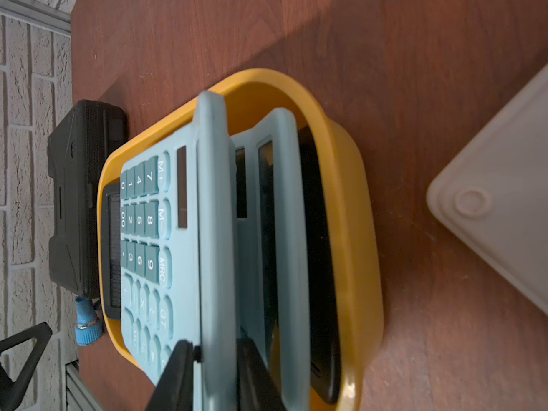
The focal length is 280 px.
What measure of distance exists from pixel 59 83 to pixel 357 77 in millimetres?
691

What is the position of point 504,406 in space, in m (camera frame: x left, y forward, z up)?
(-0.090, 0.139, -0.075)

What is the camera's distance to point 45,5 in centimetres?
52.3

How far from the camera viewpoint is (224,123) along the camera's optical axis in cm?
9.0

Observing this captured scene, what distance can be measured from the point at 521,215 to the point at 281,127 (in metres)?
0.092

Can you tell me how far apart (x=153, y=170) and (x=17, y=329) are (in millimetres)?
609

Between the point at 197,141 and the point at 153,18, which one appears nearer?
the point at 197,141

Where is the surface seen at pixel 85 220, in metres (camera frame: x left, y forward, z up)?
(0.221, 0.294, -0.017)

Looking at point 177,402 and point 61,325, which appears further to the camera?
point 61,325

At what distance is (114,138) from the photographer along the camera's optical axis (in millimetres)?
324

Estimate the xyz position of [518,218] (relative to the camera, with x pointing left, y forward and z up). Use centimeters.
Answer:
(-8.7, 12.4, -0.4)

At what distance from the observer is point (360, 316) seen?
0.366 feet

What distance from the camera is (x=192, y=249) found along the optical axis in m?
0.092

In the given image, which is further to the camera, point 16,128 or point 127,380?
point 16,128

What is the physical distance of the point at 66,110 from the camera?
0.565 meters

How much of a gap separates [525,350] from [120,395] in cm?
42.2

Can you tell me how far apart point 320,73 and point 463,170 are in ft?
0.307

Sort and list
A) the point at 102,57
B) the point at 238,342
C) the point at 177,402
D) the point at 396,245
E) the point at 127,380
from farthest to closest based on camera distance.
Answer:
the point at 102,57 → the point at 127,380 → the point at 396,245 → the point at 238,342 → the point at 177,402

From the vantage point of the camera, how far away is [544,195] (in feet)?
0.395

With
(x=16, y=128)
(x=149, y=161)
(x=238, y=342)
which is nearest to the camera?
(x=238, y=342)

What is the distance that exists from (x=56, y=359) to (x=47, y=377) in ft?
0.108

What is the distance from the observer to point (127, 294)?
16.5 centimetres

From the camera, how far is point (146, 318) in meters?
0.135
